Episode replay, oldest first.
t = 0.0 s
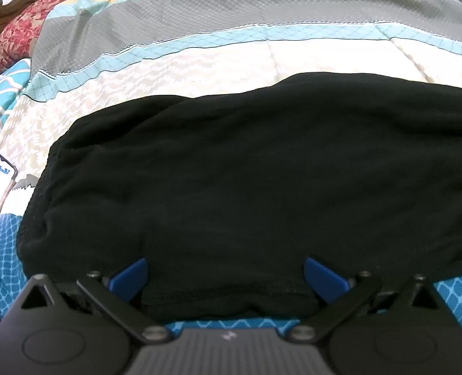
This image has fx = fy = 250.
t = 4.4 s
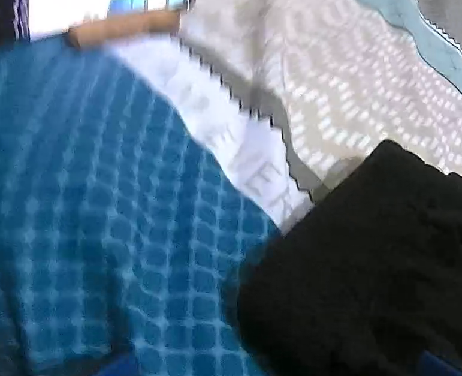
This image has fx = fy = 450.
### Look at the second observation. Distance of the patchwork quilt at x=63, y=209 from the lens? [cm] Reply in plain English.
It's roughly 17.0 cm from the lens.

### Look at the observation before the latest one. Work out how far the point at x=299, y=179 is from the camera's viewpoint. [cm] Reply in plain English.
Somewhere near 16.9 cm.

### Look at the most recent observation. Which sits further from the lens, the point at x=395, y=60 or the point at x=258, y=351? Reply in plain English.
The point at x=395, y=60 is further.

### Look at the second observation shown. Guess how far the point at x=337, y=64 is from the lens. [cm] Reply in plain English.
I'd say 33.7 cm.

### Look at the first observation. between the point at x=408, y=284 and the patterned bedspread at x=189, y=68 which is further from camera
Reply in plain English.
The patterned bedspread at x=189, y=68 is deeper.

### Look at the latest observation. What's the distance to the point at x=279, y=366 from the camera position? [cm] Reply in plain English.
Around 16.1 cm.

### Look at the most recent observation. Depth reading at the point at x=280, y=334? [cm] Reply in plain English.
Maybe 16.1 cm.

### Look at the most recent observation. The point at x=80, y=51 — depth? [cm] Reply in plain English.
It's about 24.2 cm away.

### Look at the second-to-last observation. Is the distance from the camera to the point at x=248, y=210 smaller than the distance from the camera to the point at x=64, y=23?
Yes

